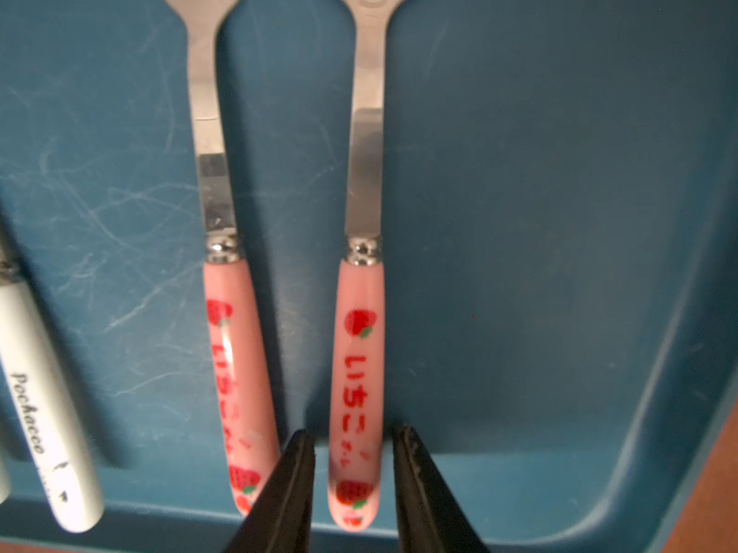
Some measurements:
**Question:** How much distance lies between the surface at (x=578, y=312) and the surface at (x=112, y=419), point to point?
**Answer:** approx. 0.145 metres

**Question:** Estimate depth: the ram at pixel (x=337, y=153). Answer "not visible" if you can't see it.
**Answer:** not visible

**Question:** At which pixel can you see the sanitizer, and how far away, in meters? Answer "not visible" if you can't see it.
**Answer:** not visible

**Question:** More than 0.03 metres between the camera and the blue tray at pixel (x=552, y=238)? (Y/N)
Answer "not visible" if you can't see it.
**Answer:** Y

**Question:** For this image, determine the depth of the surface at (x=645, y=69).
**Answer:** approx. 0.065 metres

